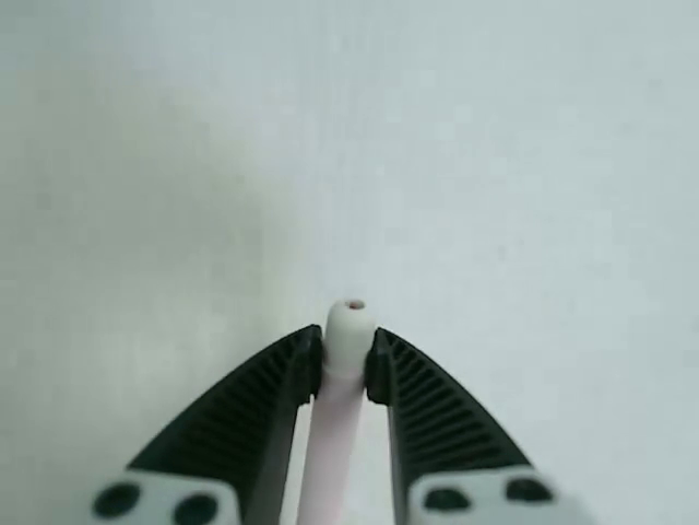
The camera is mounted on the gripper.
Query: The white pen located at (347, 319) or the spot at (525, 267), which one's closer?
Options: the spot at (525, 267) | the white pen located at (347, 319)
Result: the white pen located at (347, 319)
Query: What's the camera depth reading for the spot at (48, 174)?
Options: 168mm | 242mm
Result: 168mm
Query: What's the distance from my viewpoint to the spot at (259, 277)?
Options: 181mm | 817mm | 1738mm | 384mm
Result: 181mm
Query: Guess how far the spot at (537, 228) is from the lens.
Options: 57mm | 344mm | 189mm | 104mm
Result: 189mm
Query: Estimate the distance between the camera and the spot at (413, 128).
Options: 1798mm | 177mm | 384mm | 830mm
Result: 177mm
